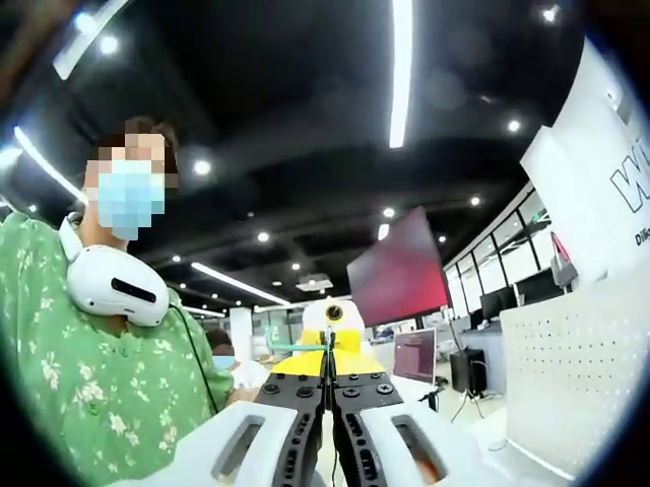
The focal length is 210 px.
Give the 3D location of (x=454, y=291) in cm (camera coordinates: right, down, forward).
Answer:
(383.8, 123.3, 566.2)

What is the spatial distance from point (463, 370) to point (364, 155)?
2.797 meters

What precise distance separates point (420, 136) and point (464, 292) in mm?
4787

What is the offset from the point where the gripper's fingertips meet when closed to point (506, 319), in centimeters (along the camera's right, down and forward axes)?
(38.8, 9.7, 21.3)

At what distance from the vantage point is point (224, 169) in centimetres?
211.2

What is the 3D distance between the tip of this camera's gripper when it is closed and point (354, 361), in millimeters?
35

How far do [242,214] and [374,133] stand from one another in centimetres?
204.3

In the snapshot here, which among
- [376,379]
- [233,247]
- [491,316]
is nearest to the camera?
[376,379]

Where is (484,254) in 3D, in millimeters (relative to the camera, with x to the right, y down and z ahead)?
(3701, 69, 4105)

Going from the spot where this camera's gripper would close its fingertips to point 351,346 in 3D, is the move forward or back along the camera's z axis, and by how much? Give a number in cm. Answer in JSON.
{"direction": "forward", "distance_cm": 11.7}

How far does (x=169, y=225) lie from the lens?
2.680 meters

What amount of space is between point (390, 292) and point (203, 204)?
267.1 centimetres

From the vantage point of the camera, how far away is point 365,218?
11.107 ft

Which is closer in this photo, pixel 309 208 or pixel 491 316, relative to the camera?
pixel 491 316

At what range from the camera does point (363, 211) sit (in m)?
3.216

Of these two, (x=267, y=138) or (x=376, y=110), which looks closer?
(x=376, y=110)

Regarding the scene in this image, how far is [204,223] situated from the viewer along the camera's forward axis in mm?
2838

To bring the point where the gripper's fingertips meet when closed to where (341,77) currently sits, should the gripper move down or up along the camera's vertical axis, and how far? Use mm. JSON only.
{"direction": "up", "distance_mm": 1552}

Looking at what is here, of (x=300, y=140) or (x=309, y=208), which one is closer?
(x=300, y=140)

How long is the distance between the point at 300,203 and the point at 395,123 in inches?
69.01

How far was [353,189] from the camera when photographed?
2.751 m

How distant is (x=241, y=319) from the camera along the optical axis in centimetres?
627.8

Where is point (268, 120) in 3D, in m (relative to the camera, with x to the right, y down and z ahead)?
(-0.561, -1.235, 1.695)

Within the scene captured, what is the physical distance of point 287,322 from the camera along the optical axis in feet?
20.352

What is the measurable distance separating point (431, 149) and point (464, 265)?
4.105 meters

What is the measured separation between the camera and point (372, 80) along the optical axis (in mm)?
1439

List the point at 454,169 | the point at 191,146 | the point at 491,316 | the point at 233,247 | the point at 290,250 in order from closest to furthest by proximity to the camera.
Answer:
the point at 191,146
the point at 491,316
the point at 454,169
the point at 233,247
the point at 290,250
